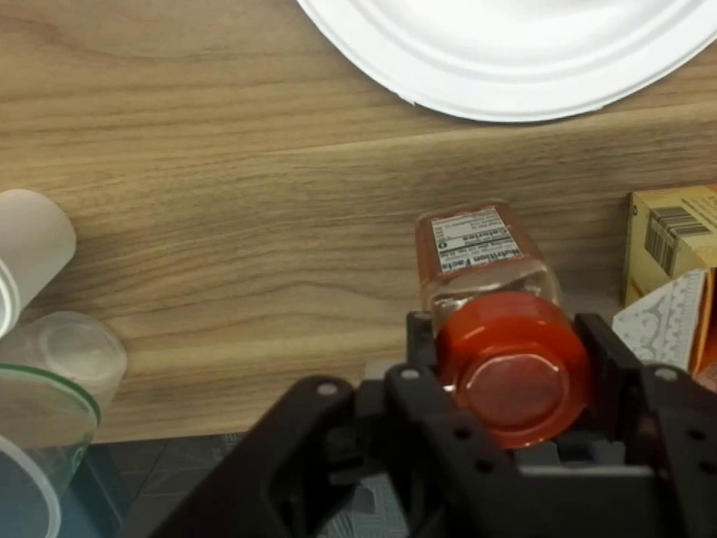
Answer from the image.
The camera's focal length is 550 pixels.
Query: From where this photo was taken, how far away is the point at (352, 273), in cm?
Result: 29.2 cm.
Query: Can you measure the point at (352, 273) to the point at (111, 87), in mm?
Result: 142 mm.
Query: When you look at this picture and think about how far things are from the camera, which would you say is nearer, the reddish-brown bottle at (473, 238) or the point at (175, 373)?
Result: The reddish-brown bottle at (473, 238).
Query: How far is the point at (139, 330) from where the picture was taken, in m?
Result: 0.320 m.
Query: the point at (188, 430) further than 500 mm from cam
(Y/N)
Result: N.
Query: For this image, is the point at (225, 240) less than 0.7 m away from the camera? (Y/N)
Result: Y.
